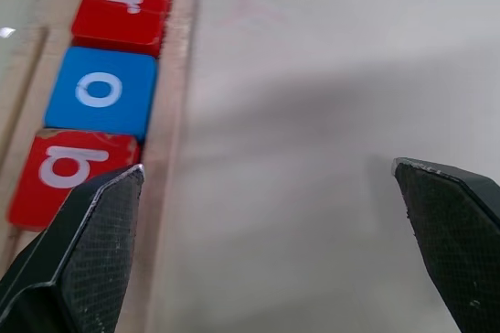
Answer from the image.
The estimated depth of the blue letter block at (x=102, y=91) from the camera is 5 in.
